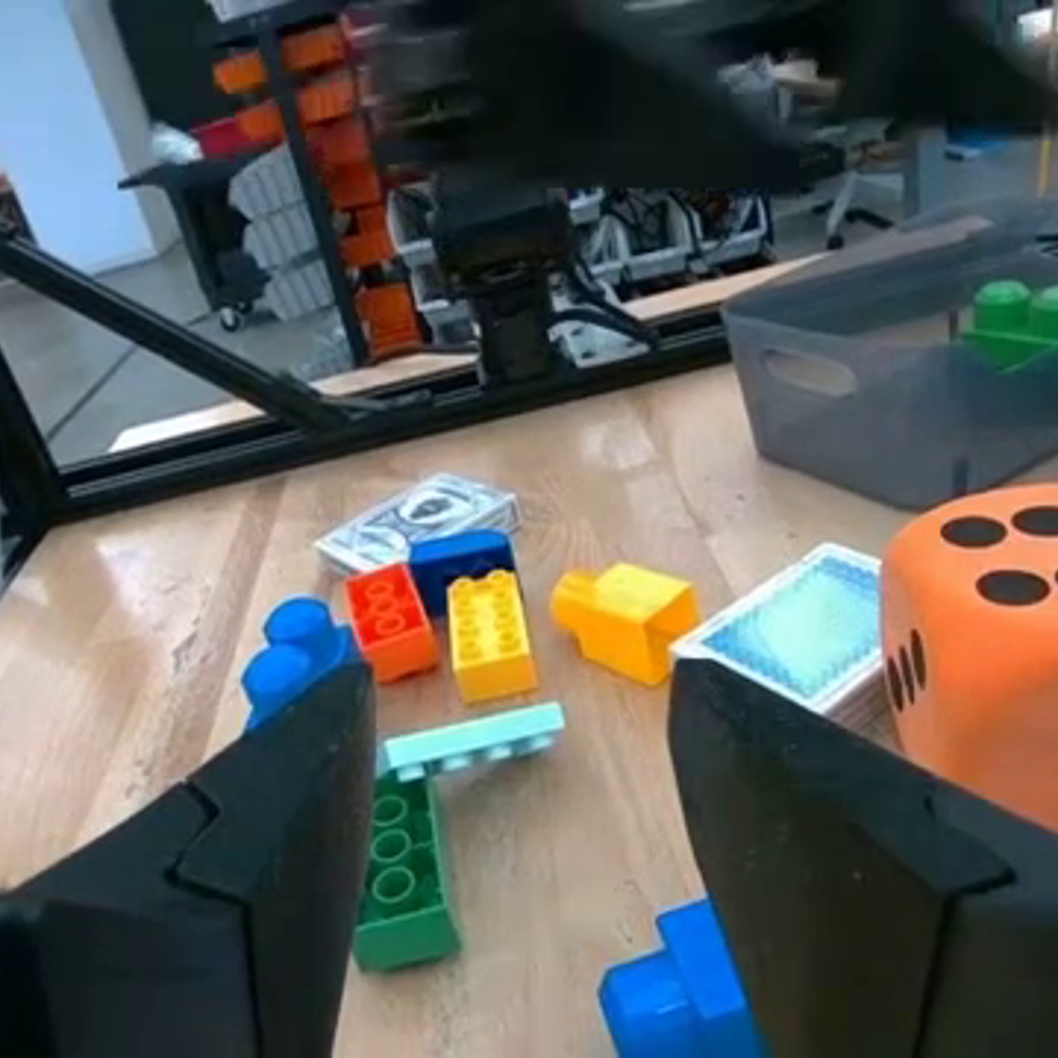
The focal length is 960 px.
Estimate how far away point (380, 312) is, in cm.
266.1
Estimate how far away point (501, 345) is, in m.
0.637
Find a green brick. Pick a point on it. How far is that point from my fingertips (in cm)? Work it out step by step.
Where the fingertips would meet: at (521, 696), depth ≈ 10.9 cm
Green brick: at (407, 909), depth ≈ 28.0 cm
Ahead = object depth − fingertip depth = 28.0 − 10.9 = 17.1 cm
Right of the fingertips ≈ -1.7 cm
Down from the fingertips ≈ 9.2 cm
Distance = √(ahead² + right² + down²) = √(17.1² + (-1.7)² + 9.2²) = 19.5 cm
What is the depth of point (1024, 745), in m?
0.238
